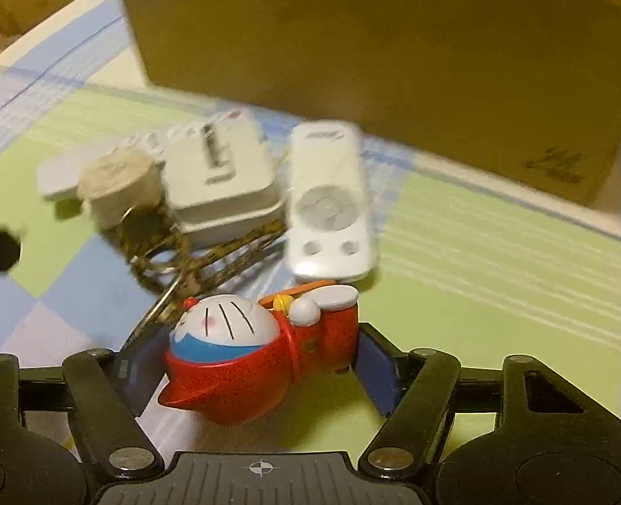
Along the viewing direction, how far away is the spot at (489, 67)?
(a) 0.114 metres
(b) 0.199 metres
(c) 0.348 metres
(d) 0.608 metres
(b) 0.199 metres
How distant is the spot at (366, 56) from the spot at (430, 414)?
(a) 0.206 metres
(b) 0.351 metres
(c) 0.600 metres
(a) 0.206 metres
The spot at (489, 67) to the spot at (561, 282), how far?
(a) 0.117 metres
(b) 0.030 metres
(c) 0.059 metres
(a) 0.117 metres
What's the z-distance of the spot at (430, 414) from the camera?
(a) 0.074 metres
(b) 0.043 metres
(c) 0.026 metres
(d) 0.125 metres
(a) 0.074 metres
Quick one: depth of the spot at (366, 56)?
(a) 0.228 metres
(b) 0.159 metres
(a) 0.228 metres
